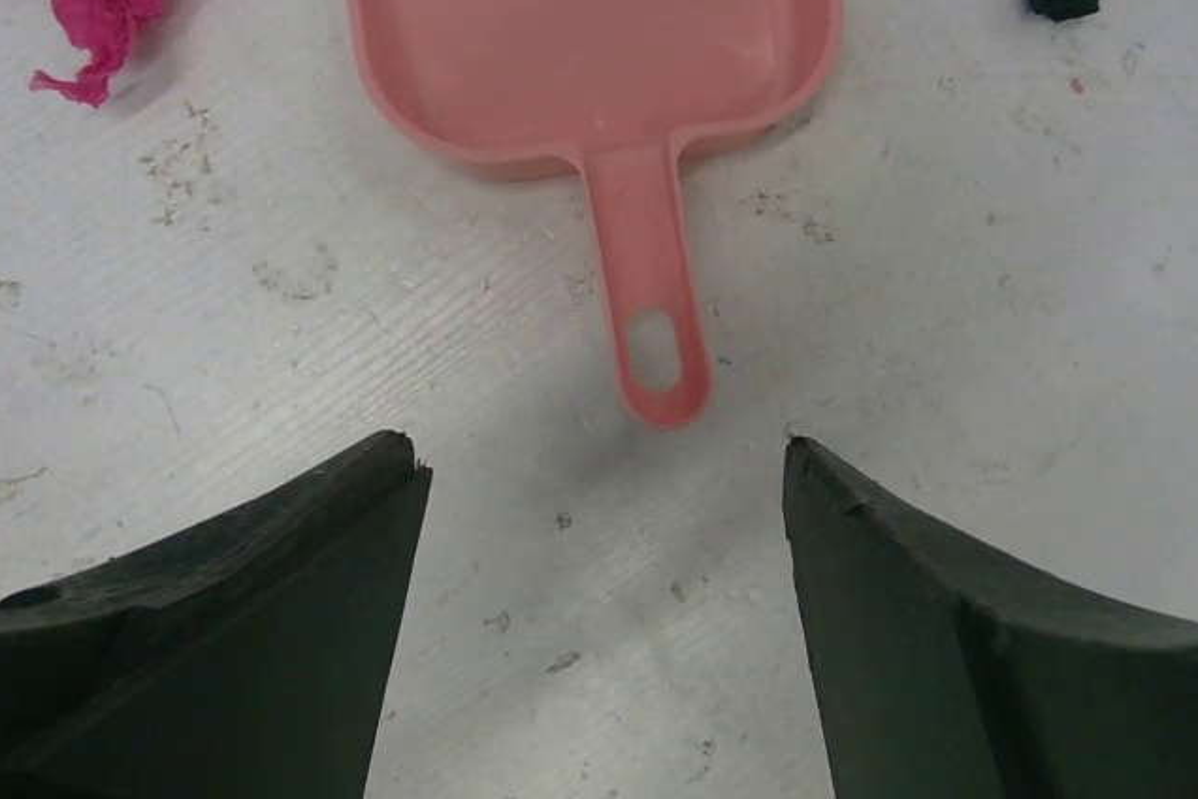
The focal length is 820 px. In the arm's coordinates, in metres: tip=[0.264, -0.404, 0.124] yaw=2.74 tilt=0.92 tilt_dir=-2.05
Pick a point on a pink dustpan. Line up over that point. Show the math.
Pink dustpan: at (598, 31)
Spot straight below the gripper: (576, 420)
Gap right in the image ≈ 0.006 m
Gap up in the image ≈ 0.122 m
Image right, in the arm's axes = (cos(yaw), sin(yaw)) = (cos(2.74), sin(2.74)) = (-0.920, 0.391)
Image up, in the arm's axes = (-sin(yaw), cos(yaw)) = (-0.391, -0.920)
Move = gap right × image right + gap up × image up = 0.006 × (-0.920, 0.391) + 0.122 × (-0.391, -0.920) = (-0.053, -0.110) m
New position = tip + move = (0.264, -0.404) + (-0.053, -0.110) = (0.211, -0.514) m
Distance to move = √((-0.053)² + (-0.110)²) = 0.122 m
Already lined up (within 0.02 m)? 0.122 ≥ 0.02, so no
